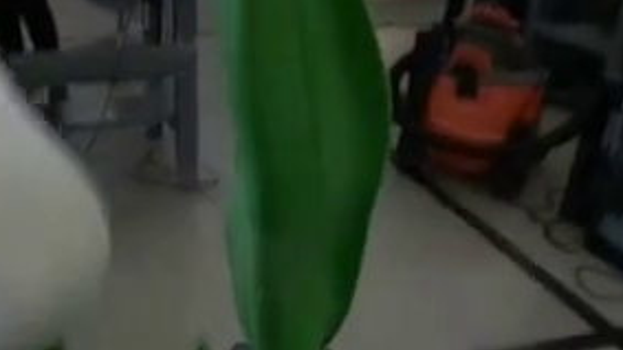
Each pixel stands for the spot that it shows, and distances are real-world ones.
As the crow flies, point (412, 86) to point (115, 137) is 133 cm.
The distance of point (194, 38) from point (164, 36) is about 12 cm.
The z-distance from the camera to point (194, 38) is 273 cm.
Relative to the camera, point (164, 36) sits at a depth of 273 cm.
